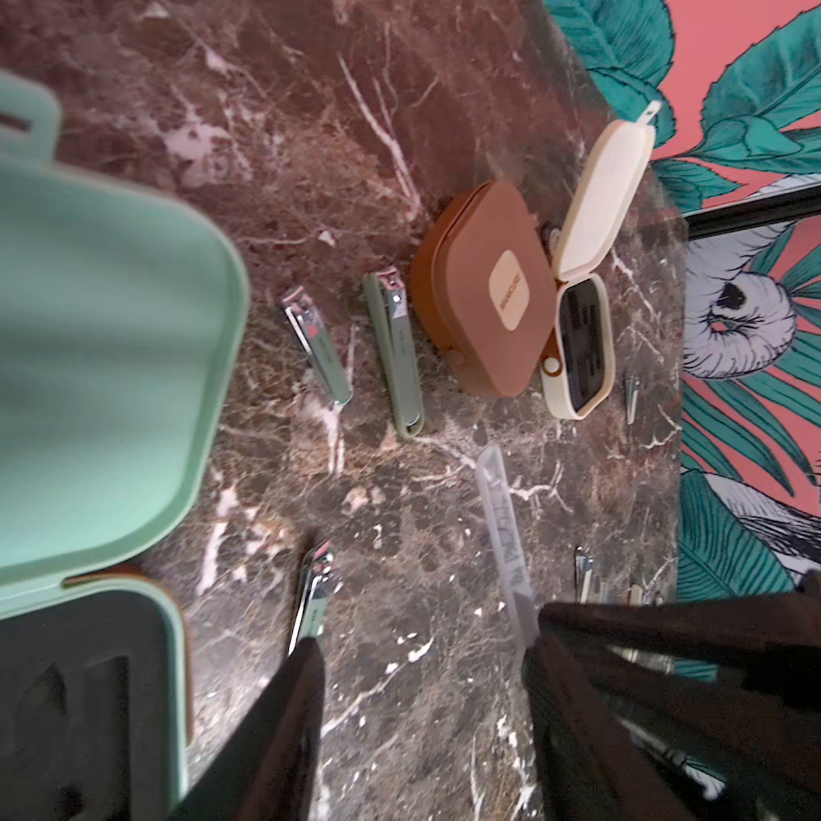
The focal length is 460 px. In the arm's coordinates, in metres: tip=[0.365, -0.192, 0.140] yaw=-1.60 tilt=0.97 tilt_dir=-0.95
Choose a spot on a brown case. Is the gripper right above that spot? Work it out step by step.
Brown case: pixel (482, 275)
Where the gripper would land: (181, 554)
Error right in the picture: about 0.151 m
Error up in the picture: about 0.128 m
Picture right, in the arm's axes = (cos(yaw), sin(yaw)) = (cos(-1.60), sin(-1.60)) = (-0.029, -1.000)
Picture up, in the arm's axes = (-sin(yaw), cos(yaw)) = (1.000, -0.029)
Move = error right * picture right + error up * picture up = 0.151 * (-0.029, -1.000) + 0.128 * (1.000, -0.029) = (0.124, -0.155) m
New position = tip + move = (0.365, -0.192) + (0.124, -0.155) = (0.489, -0.347) m
Length of the move = sqrt(0.124^2 + (-0.155)^2) = 0.198 m
Lined up (within 0.02 m)? 0.198 >= 0.02, so no
